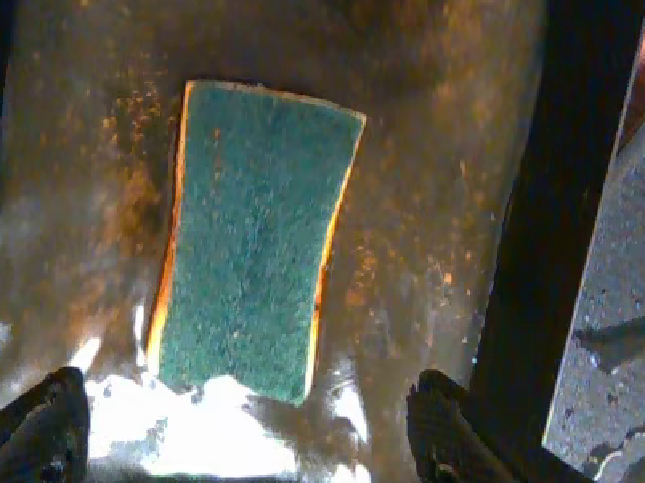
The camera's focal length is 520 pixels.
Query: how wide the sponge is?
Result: I'd estimate 4.5 centimetres.
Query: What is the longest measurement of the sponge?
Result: About 8.5 centimetres.
